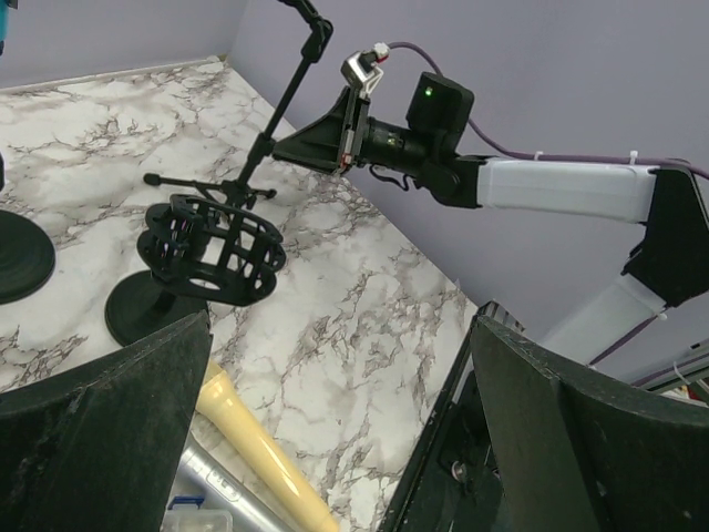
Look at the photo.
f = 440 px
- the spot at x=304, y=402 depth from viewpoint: 53.6 cm
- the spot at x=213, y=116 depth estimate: 74.4 cm
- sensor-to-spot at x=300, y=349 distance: 57.8 cm
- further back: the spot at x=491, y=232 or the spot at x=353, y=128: the spot at x=491, y=232
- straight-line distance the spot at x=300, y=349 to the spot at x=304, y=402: 7.3 cm
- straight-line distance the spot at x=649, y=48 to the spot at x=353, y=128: 43.6 cm
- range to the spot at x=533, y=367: 9.7 cm
